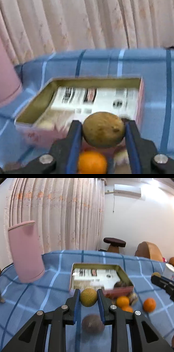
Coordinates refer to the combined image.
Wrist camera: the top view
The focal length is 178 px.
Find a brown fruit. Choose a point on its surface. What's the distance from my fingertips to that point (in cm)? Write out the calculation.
Where the fingertips would meet: at (103, 130), depth ≈ 12.9 cm
Brown fruit: at (104, 129), depth ≈ 11.0 cm
Ahead = object depth − fingertip depth = 11.0 − 12.9 = -1.9 cm
Right of the fingertips ≈ 0.0 cm
Down from the fingertips ≈ -0.6 cm
Total distance = √(ahead² + right² + down²) = √((-1.9)² + 0.0² + (-0.6)²) = 2.0 cm
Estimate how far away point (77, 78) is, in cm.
36.7
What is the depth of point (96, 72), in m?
0.40
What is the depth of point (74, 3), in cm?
118.1
